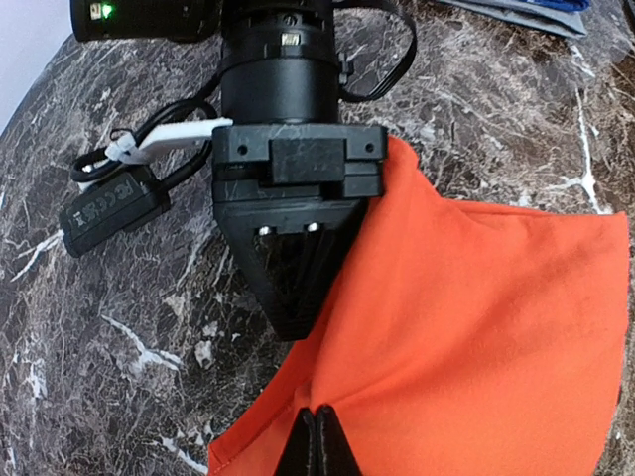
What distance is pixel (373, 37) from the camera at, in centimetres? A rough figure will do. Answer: 25 centimetres
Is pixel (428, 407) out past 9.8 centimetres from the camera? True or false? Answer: true
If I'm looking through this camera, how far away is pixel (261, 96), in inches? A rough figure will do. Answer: 5 inches
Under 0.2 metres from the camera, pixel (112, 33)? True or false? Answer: true
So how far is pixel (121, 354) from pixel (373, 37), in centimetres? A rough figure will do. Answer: 31 centimetres
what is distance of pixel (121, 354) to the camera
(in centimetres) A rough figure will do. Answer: 19 centimetres
